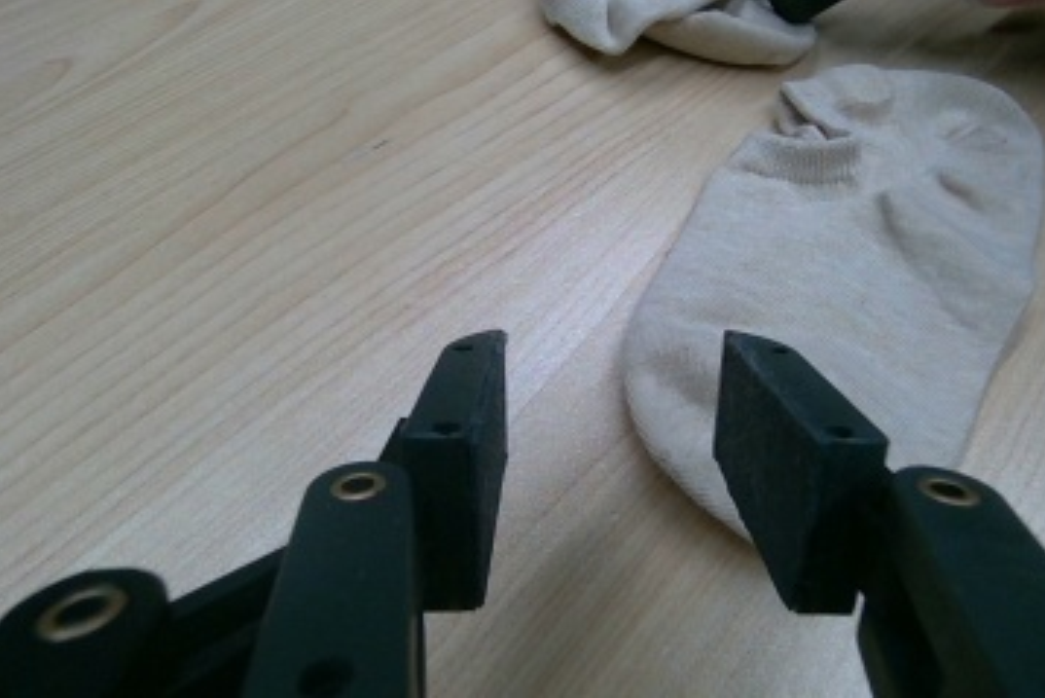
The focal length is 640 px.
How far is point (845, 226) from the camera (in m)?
0.176
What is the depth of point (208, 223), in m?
0.181
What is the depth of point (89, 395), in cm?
15.1
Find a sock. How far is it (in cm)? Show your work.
Location: (850, 252)
Opposite edges: (685, 232), (994, 365)
Size in the image = sqrt((994 - 685)^2 + (365 - 232)^2) = 336 px
True size: about 8.4 cm
Depth = focal length * true size / size in the image = 640 * 8.4 / 336 = 16.0 cm
